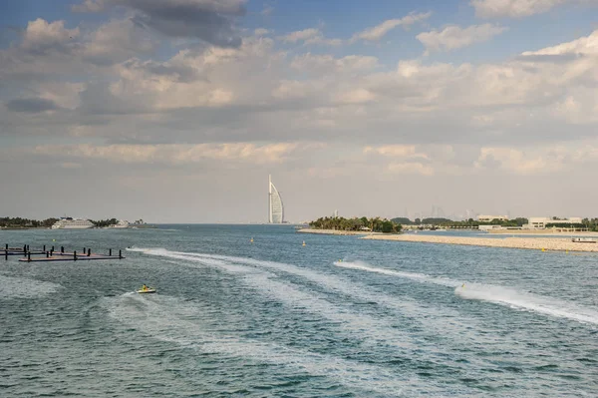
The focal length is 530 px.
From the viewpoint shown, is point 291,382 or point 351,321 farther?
point 351,321

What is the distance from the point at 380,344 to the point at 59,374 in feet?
65.3

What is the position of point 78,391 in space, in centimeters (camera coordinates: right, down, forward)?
(-1093, 952, 2619)

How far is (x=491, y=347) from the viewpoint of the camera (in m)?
35.2

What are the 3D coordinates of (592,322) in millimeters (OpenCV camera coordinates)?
(23999, 10105, 43250)

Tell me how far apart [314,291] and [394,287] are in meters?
10.9

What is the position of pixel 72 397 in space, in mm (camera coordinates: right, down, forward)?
(-10890, 9526, 25406)

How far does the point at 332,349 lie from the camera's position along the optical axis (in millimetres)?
34438

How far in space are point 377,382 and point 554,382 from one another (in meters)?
9.39

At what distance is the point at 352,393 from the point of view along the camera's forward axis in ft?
85.9

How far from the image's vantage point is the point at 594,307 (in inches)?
1999

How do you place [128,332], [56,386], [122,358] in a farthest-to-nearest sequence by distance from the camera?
[128,332] > [122,358] > [56,386]

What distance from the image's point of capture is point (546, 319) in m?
45.1

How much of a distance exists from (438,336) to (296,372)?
44.2 feet

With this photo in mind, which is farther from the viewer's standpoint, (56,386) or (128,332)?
(128,332)

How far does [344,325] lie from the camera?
139ft

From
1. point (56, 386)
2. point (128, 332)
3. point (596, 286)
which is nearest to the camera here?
point (56, 386)

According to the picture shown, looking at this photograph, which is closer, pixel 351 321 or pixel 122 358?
pixel 122 358

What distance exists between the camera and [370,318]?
45.4 m

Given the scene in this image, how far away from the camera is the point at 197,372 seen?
2927 cm

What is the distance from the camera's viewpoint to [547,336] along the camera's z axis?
38.4m

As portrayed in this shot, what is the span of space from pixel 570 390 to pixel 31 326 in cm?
3719

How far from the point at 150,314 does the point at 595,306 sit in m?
42.1
